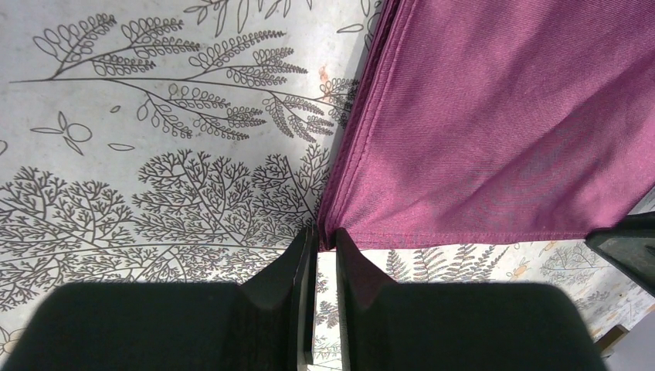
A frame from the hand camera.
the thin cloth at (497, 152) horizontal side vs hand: right
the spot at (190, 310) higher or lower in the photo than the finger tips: lower
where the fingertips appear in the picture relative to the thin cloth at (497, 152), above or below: below
